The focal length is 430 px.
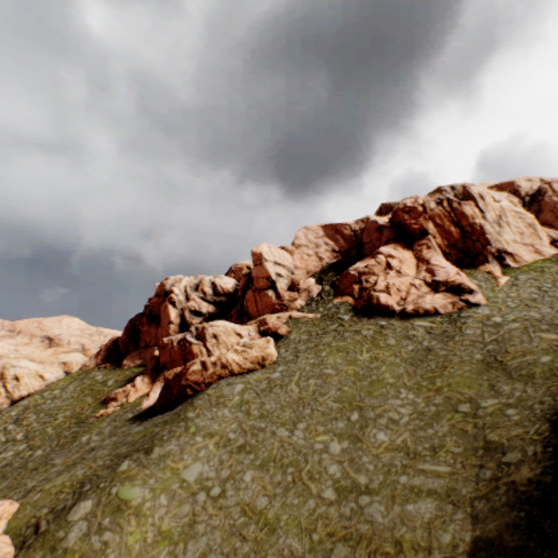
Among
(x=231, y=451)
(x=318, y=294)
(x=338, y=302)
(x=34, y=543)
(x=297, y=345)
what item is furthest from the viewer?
(x=318, y=294)

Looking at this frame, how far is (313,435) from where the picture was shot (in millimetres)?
27162

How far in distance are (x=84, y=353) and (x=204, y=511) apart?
52022 millimetres

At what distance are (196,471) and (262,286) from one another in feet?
94.5

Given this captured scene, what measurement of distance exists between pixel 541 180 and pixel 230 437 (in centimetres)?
5053

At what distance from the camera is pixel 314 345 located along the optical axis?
1531 inches

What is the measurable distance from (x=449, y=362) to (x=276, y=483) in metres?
16.6

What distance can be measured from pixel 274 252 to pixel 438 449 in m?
35.5

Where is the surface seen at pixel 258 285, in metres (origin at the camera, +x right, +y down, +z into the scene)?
(-2.37, 0.96, 52.26)

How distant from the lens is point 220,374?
35897 mm

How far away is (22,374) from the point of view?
2257 inches

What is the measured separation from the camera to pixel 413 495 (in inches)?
790

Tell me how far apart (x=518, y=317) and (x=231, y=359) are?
25.0 meters

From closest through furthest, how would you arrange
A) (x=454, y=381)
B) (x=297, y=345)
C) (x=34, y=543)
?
(x=34, y=543), (x=454, y=381), (x=297, y=345)

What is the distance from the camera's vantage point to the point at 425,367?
32.3 metres

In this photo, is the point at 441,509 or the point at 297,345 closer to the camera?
the point at 441,509

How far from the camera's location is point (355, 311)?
143 feet

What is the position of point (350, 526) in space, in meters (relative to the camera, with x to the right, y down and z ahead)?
(3.49, 12.08, 19.52)

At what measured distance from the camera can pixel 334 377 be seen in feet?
109

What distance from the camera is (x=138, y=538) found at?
2131 cm

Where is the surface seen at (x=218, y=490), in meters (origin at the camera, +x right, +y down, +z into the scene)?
(-3.50, 12.37, 23.97)

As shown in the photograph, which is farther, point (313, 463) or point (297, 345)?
point (297, 345)

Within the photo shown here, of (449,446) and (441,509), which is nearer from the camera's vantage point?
(441,509)
